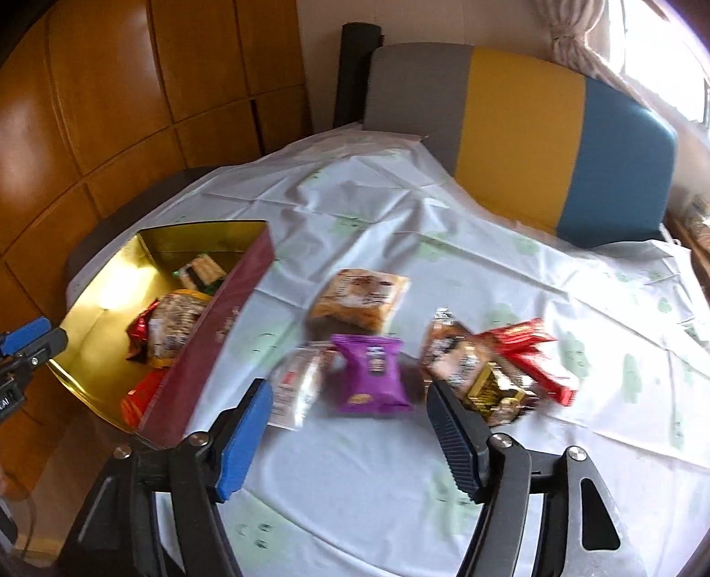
Which is farther from the spot the photo was taken from, the surface at column 517, row 143 or the surface at column 485, row 363? Answer in a sentence.
My answer is the surface at column 517, row 143.
As seen in the photo, which lies farther from the camera: the surface at column 424, row 275 or the surface at column 491, row 141? Answer in a sentence.
The surface at column 491, row 141 lies farther out.
How much distance separates the camera from the surface at column 241, row 85? I need it in mm. Tell me briefly.
Around 898 mm.
Let me check the distance from the surface at column 491, row 141 to the surface at column 210, row 168. I need it in mm. Tell me briefly.
approx 867 mm
Please determine how far apart the surface at column 424, row 275 and the surface at column 485, row 363 are. I need it in mm. Answer in a sentence.
The distance is about 138 mm.
which is nearer, the surface at column 334, row 440 or the surface at column 210, row 168
Answer in a sentence.
The surface at column 334, row 440 is nearer.
Give the 3D distance separating the surface at column 241, row 85 and the surface at column 517, row 143. I need it in mm. Answer in a sentence.
My estimate is 1082 mm.
